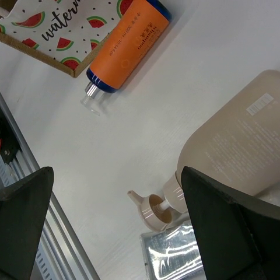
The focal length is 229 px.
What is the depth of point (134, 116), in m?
0.351
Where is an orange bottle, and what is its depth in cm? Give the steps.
Location: (128, 44)
Edges: (106, 41), (138, 64)
Span in the image = sqrt((138 - 106)**2 + (64 - 41)**2) = 39 px
True span ~ 5.5 cm
Distance = focal length * true span / span in the image = 229 * 5.5 / 39 = 32.3 cm
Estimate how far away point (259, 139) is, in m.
0.198
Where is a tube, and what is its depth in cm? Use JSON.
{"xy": [175, 256], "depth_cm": 27.3}
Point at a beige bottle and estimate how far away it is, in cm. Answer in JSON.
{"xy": [239, 140], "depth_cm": 20.8}
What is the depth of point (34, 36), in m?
0.352
